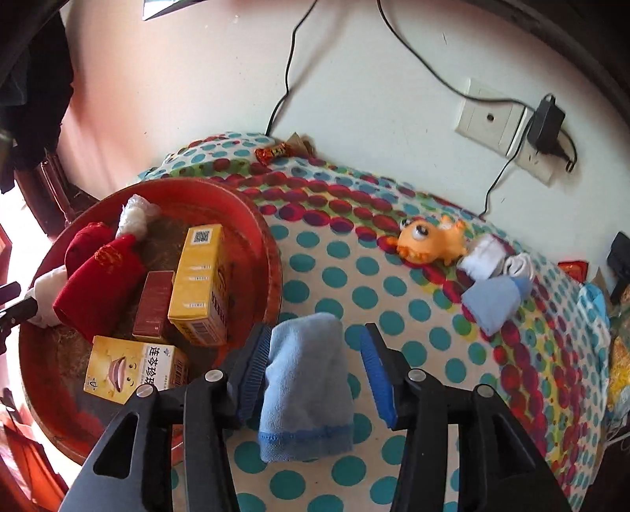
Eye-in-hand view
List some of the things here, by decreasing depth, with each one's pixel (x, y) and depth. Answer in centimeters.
1. red candy wrapper: [265, 156], 33.8 cm
2. orange fish toy: [419, 241], 21.3 cm
3. white plastic bag: [135, 217], 21.0 cm
4. white wall socket: [495, 126], 20.7 cm
5. yellow box: [198, 308], 13.9 cm

